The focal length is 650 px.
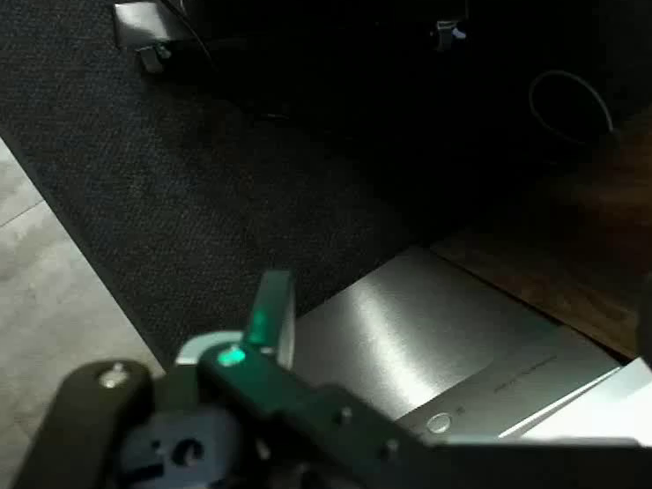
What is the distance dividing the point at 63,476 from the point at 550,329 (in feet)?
1.917

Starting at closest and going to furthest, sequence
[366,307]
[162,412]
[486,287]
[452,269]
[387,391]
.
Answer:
1. [162,412]
2. [387,391]
3. [486,287]
4. [452,269]
5. [366,307]

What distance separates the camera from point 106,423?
97mm

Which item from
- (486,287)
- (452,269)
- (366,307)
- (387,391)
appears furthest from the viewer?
(366,307)

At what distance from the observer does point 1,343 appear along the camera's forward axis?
126.8 cm

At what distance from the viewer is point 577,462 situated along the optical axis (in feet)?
0.301

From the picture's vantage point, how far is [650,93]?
51.76 inches

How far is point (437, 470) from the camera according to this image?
79mm

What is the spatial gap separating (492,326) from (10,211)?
961 mm

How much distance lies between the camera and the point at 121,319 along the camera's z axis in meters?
1.283

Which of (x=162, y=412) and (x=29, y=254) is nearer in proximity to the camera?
(x=162, y=412)

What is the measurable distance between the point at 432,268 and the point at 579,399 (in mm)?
592

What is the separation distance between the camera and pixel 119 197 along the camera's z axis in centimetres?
125.4

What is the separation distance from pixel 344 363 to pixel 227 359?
75.0cm

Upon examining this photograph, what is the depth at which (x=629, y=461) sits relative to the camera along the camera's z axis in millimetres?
92

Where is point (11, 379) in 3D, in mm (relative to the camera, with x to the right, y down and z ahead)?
(-610, 261, 1278)

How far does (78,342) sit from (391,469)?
1.306 m

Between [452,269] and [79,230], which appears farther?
[79,230]

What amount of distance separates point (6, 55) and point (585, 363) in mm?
1146

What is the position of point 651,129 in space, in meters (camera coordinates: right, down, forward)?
(0.569, -0.200, 1.111)

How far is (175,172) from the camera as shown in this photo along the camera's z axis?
4.122 feet

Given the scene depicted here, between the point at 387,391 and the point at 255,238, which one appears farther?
the point at 255,238

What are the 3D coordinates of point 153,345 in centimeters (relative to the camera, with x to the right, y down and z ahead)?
(-33.9, 20.0, 128.9)
